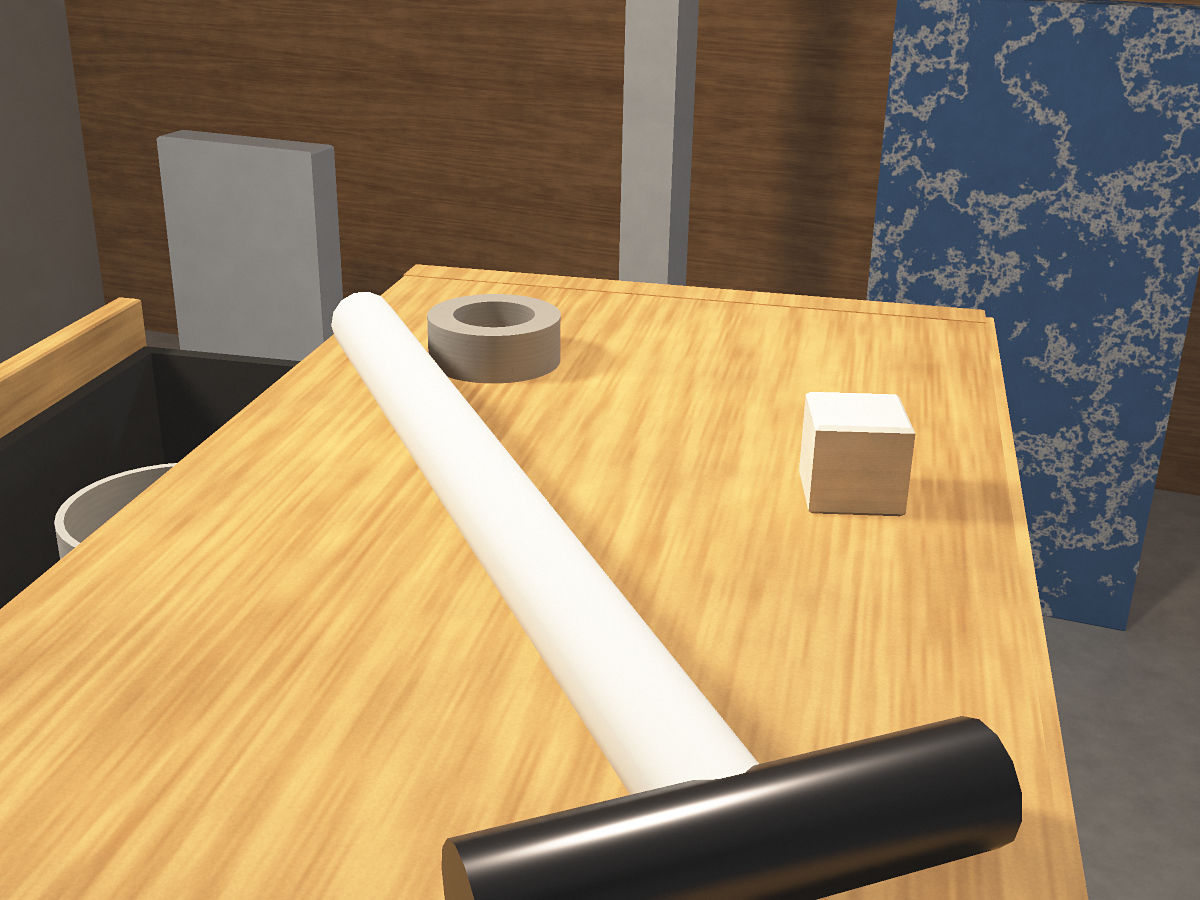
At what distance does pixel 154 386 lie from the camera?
0.672m

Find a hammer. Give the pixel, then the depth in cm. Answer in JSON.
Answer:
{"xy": [659, 714], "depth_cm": 27.8}

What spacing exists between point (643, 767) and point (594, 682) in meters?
0.030

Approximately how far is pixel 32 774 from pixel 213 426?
0.393 metres

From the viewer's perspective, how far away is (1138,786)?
2.344 metres

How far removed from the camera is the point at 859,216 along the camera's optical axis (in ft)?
11.337

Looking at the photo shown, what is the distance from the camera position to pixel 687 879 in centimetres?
24.2

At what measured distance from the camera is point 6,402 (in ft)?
1.869

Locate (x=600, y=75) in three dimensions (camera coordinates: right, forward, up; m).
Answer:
(0.001, 3.557, 0.978)

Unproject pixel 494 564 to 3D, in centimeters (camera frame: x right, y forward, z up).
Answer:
(-2.7, 35.4, -3.0)

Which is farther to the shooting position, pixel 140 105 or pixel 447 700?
pixel 140 105

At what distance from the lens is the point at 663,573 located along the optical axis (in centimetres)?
38.3

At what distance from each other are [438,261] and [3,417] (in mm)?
3416

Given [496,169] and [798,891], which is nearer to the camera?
[798,891]

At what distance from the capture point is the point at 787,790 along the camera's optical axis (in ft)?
0.835

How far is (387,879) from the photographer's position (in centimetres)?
26.8

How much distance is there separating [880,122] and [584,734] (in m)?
3.234
